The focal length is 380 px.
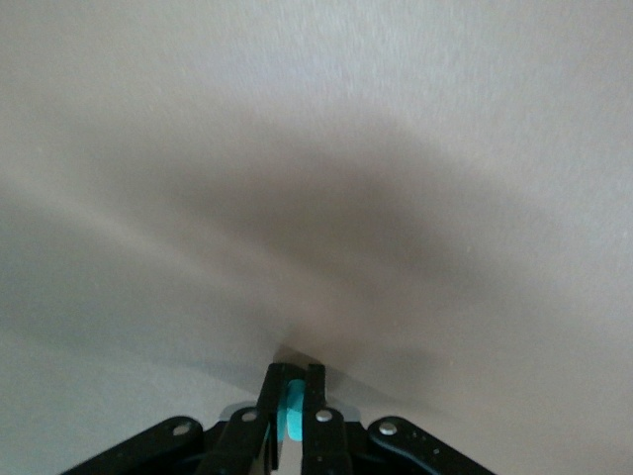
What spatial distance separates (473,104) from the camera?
12.1 centimetres

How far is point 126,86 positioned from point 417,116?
9.5 cm

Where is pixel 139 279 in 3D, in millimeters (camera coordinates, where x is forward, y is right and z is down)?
(146, -69, 14)

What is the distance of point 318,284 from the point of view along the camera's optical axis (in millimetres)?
144

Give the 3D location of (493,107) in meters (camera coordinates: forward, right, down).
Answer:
(0.121, 0.055, -0.043)

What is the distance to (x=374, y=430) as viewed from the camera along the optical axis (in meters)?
0.109

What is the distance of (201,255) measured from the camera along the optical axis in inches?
5.59

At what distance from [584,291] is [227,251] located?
5.21 inches

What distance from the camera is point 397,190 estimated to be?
131 mm

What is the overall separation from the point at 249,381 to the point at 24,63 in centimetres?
13.8

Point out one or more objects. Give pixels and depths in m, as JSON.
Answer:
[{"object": "teal foam letter", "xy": [293, 412], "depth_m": 0.145}]

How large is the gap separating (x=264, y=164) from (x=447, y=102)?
0.063 m

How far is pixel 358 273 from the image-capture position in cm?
14.2

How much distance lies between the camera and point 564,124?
0.399 ft

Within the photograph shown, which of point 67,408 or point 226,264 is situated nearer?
point 226,264

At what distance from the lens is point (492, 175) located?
12.8cm

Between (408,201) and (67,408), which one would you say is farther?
(67,408)

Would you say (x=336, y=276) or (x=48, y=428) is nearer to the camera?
(x=336, y=276)
